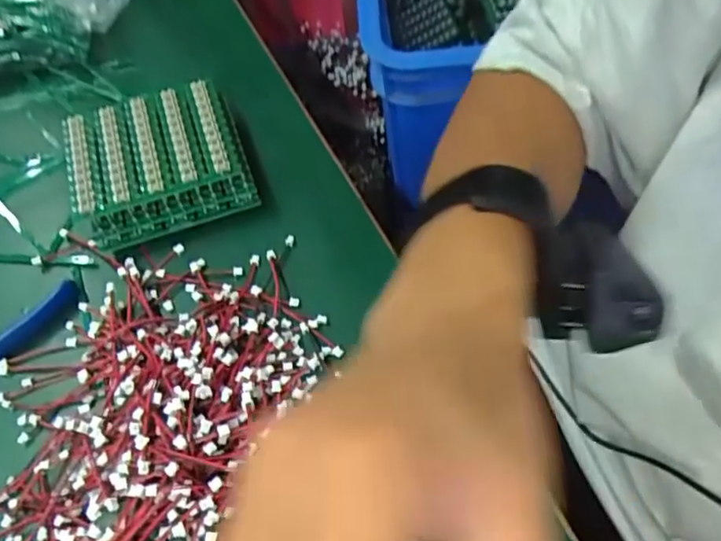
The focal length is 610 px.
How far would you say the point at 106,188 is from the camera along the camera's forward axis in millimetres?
325

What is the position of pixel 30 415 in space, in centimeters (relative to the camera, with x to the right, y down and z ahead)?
(-15.3, 6.7, 28.7)

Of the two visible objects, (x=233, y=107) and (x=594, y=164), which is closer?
(x=594, y=164)

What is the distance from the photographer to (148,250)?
33.5cm

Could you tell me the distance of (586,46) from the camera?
0.284 meters

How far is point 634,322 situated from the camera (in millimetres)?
224

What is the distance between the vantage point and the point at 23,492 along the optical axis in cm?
26.8

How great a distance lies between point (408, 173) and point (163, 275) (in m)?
0.316

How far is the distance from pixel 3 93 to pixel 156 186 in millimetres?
173

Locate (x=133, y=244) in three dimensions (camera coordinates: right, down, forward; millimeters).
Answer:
(-122, -14, 333)

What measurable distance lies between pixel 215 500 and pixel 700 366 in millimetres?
246

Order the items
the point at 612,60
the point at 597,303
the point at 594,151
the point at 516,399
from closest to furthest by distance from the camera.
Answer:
1. the point at 516,399
2. the point at 597,303
3. the point at 612,60
4. the point at 594,151

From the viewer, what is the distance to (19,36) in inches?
16.12

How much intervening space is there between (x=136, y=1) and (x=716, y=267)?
1.395 feet

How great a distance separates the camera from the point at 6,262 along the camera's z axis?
341mm

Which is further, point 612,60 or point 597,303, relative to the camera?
point 612,60

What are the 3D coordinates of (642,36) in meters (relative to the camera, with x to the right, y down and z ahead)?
(0.120, -0.099, 0.258)

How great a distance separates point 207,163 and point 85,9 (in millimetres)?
188

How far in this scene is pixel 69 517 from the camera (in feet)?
0.842

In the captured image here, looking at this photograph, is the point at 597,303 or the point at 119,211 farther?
the point at 119,211

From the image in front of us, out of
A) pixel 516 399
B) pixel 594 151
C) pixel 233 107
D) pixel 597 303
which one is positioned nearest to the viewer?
pixel 516 399

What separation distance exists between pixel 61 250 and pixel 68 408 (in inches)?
3.78

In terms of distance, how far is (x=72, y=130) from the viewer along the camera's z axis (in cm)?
34.9
